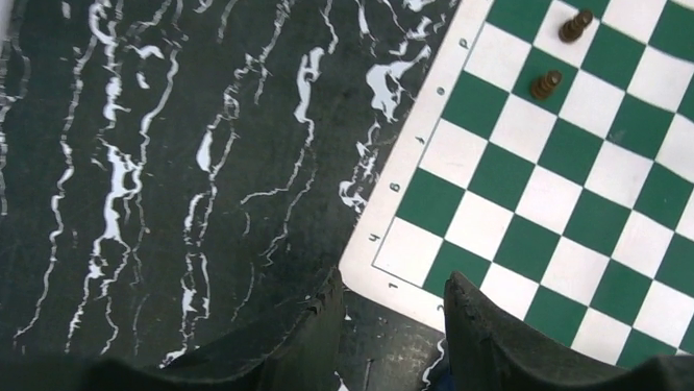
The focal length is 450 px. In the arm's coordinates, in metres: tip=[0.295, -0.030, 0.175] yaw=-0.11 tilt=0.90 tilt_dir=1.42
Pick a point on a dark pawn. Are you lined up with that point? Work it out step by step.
Dark pawn: at (573, 27)
Spot straight below the gripper: (383, 257)
Offset right in the image: about 0.125 m
Offset up in the image: about 0.152 m
Image right, in the arm's axes = (cos(yaw), sin(yaw)) = (cos(-0.11), sin(-0.11)) = (0.994, -0.110)
Image up, in the arm's axes = (-sin(yaw), cos(yaw)) = (0.110, 0.994)
Move = offset right * image right + offset up * image up = 0.125 * (0.994, -0.110) + 0.152 * (0.110, 0.994) = (0.141, 0.137) m
Target = tip + move = (0.295, -0.030) + (0.141, 0.137) = (0.436, 0.107) m
Length of the move = sqrt(0.141^2 + 0.137^2) = 0.197 m
Lined up (within 0.02 m)? 0.197 >= 0.02, so no
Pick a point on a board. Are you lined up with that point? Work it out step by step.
Board: at (631, 202)
Spot straight below the gripper: (383, 257)
Offset right in the image: about 0.174 m
Offset up in the image: about 0.037 m
Image right, in the arm's axes = (cos(yaw), sin(yaw)) = (cos(-0.11), sin(-0.11)) = (0.994, -0.110)
Image up, in the arm's axes = (-sin(yaw), cos(yaw)) = (0.110, 0.994)
Move = offset right * image right + offset up * image up = 0.174 * (0.994, -0.110) + 0.037 * (0.110, 0.994) = (0.177, 0.018) m
Target = tip + move = (0.295, -0.030) + (0.177, 0.018) = (0.472, -0.012) m
Length of the move = sqrt(0.177^2 + 0.018^2) = 0.178 m
Lined up (within 0.02 m)? 0.178 >= 0.02, so no
